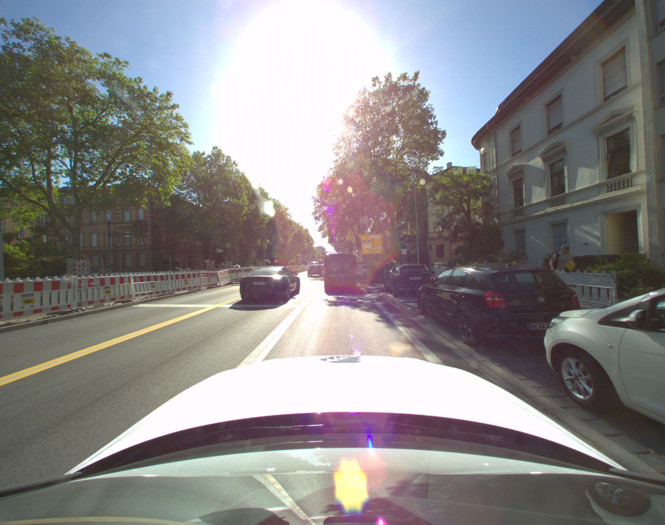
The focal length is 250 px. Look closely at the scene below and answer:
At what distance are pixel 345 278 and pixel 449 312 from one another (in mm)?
9805

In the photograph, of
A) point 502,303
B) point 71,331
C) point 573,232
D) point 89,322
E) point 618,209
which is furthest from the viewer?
point 573,232

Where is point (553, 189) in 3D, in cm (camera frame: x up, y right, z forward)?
(444, 1356, 1559)

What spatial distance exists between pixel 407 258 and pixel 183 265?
43.2 meters

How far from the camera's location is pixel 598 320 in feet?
7.76

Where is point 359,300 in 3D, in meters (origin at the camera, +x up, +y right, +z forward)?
(-1.60, 0.92, 10.22)

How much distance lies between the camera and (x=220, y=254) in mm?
59992

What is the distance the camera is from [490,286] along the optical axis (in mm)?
3981

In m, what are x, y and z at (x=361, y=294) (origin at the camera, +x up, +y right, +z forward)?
(-1.62, 1.17, 12.20)

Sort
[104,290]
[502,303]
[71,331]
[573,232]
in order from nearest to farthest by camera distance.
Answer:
1. [502,303]
2. [71,331]
3. [104,290]
4. [573,232]

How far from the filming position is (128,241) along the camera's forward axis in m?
39.9

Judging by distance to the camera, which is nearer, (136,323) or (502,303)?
(502,303)

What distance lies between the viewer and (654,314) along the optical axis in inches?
81.7

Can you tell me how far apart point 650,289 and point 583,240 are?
16053 mm

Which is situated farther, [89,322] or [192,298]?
[192,298]

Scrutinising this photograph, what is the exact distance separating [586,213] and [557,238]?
2.31 meters

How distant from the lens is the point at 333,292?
1295 centimetres

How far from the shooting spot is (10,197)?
1681 centimetres

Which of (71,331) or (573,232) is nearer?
(71,331)

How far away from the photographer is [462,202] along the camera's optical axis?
21.2 metres

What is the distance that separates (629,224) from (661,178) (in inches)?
159

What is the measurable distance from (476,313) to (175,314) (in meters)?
7.96

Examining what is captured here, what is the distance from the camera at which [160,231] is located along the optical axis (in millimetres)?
42273
